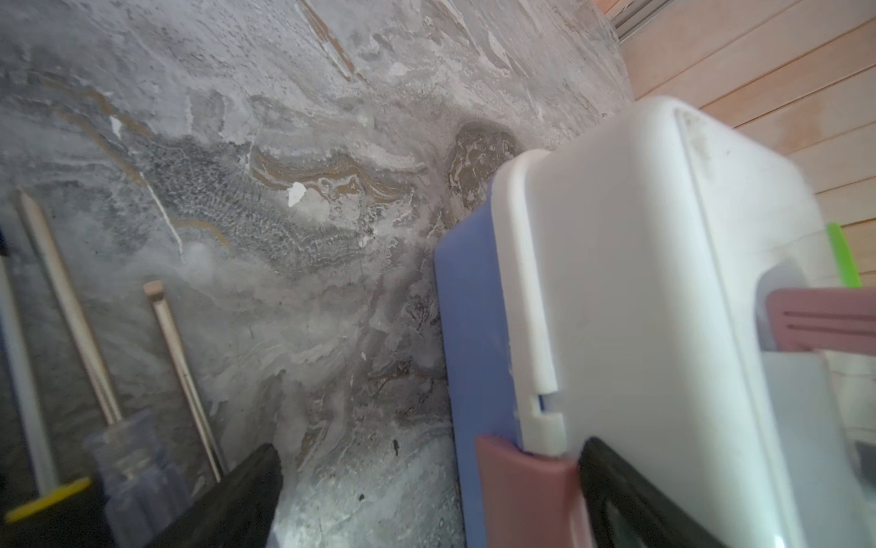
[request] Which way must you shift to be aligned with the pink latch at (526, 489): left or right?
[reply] I'm going with right.
